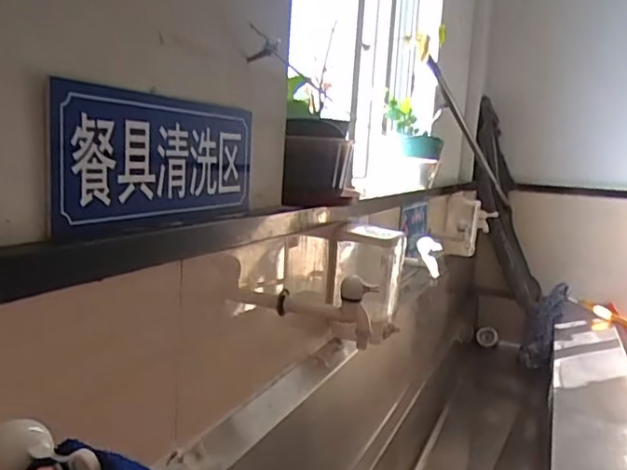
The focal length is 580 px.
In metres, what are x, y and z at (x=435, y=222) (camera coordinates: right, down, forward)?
(0.396, -0.039, 1.872)

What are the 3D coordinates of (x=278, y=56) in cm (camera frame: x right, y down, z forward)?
(-4.2, -21.0, 68.1)

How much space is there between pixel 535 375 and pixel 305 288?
130.1 cm

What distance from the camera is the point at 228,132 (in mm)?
635

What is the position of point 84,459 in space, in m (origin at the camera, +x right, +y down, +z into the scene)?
(-0.106, 0.104, 0.265)

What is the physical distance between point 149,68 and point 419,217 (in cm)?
101.6

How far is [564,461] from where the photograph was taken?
1.079 metres

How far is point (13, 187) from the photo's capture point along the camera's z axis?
39.9 centimetres

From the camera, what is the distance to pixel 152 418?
593 millimetres

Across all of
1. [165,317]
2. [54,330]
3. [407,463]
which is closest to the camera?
[54,330]

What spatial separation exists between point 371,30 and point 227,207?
0.727 m

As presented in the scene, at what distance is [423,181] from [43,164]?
1214 millimetres

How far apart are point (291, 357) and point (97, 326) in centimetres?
41.5

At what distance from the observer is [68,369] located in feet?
1.571

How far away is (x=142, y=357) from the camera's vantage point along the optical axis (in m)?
0.550

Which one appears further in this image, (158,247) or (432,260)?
(432,260)

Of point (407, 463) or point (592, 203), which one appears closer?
point (407, 463)

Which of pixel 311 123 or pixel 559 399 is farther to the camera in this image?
pixel 559 399

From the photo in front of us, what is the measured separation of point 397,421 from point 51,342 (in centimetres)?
93.7

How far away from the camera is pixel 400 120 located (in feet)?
4.789

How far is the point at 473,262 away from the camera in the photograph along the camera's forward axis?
6.625 ft

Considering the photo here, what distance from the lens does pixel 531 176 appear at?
8.125 ft

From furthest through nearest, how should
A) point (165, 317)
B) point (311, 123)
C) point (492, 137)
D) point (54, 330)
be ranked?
point (492, 137), point (311, 123), point (165, 317), point (54, 330)
